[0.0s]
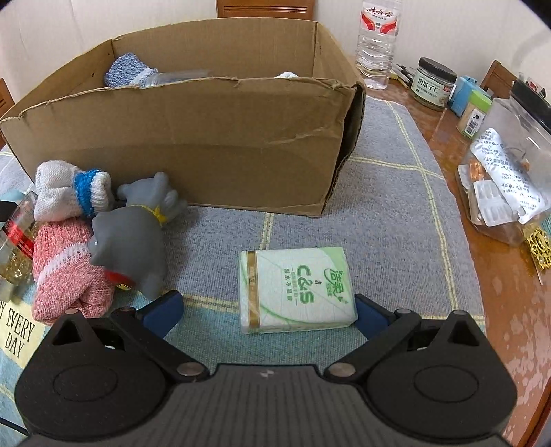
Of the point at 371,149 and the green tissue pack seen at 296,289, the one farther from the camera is the point at 371,149.
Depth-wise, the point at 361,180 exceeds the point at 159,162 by 0.066 m.
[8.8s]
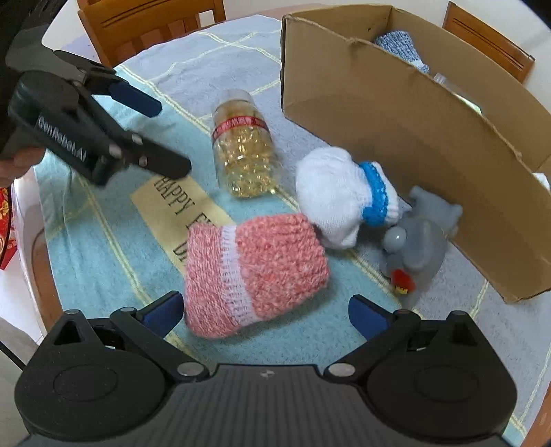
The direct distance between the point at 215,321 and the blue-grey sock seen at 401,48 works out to 0.348 m.
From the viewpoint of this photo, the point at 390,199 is 0.138 m away.
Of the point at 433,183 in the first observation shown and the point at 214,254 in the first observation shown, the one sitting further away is the point at 433,183 in the first observation shown.
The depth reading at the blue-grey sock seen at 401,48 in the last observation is 0.218 m.
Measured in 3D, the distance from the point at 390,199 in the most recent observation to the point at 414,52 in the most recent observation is 0.250 m.
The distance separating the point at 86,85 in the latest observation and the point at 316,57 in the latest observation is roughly 0.172 m.
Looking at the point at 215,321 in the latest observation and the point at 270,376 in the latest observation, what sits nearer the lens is the point at 270,376 in the latest observation.
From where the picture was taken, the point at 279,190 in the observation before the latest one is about 0.164 m away.
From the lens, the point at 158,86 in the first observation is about 0.101 m away.
